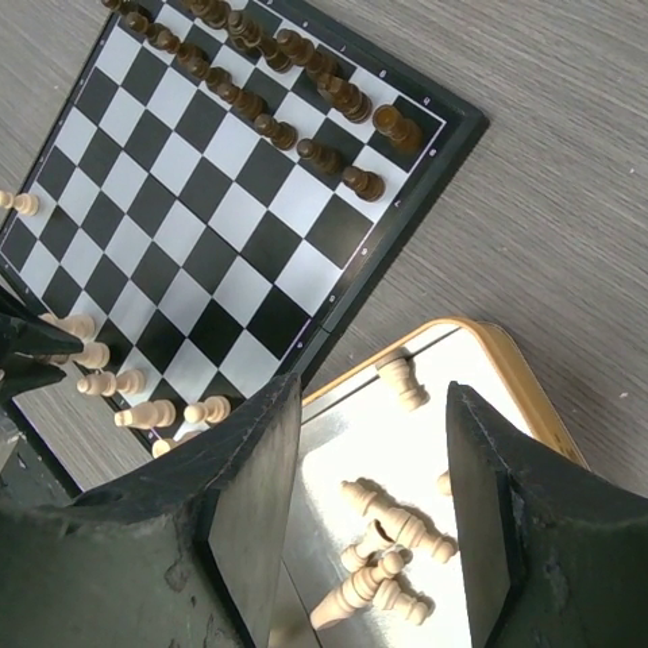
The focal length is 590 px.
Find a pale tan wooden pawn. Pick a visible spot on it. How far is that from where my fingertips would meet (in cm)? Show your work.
Where the fingertips would meet: pixel (369, 392), depth ≈ 14.9 cm
Pale tan wooden pawn: pixel (392, 600), depth ≈ 30.3 cm
Ahead = object depth − fingertip depth = 30.3 − 14.9 = 15.4 cm
Right of the fingertips ≈ 0.9 cm
Down from the fingertips ≈ 12.6 cm
Straight-line distance = √(ahead² + right² + down²) = √(15.4² + 0.9² + 12.6²) = 19.9 cm
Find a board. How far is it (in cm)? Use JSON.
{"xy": [193, 239], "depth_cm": 36.7}
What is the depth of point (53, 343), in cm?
31.8
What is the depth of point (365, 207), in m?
0.319
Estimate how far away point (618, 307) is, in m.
0.281
